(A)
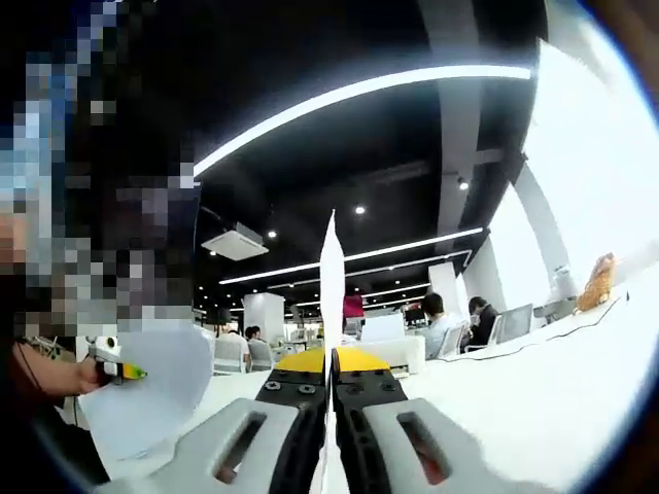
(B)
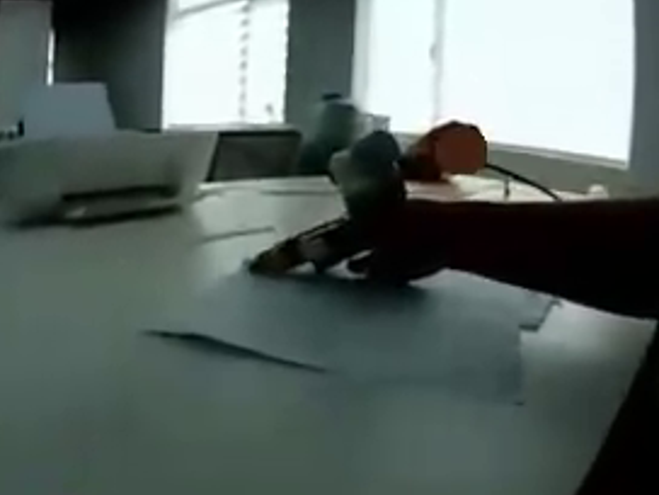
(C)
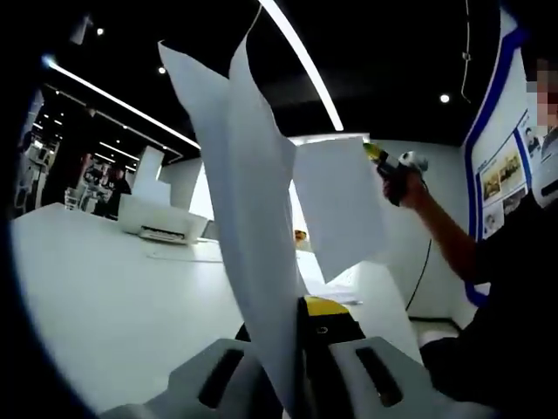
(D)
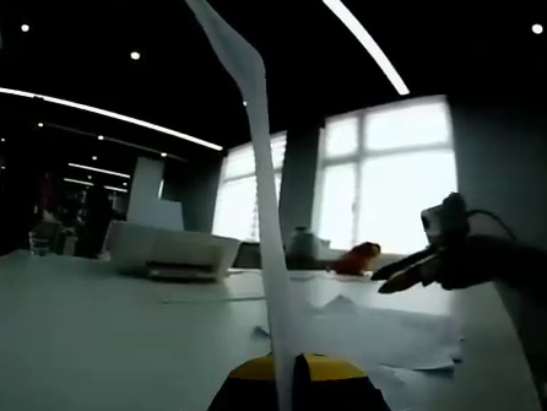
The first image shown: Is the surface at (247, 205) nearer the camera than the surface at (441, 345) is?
no
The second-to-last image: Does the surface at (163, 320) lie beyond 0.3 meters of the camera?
no
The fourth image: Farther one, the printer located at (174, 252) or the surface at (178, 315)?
I think the printer located at (174, 252).
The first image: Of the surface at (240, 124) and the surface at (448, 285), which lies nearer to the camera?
The surface at (240, 124) is in front.
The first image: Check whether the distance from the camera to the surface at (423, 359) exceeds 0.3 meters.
yes
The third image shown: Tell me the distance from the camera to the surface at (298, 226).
The depth is 2.74 meters.
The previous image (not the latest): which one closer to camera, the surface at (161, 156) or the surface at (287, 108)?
Closer: the surface at (287, 108)
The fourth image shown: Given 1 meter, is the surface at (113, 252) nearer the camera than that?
yes
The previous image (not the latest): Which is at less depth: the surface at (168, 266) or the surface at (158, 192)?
The closer one is the surface at (168, 266).
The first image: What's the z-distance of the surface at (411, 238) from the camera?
4.47 meters, roughly.
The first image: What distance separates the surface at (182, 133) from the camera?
1.82 meters from the camera.
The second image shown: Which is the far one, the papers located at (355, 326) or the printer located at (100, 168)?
The more distant is the printer.
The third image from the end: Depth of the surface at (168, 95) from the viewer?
Maybe 4.60 meters.
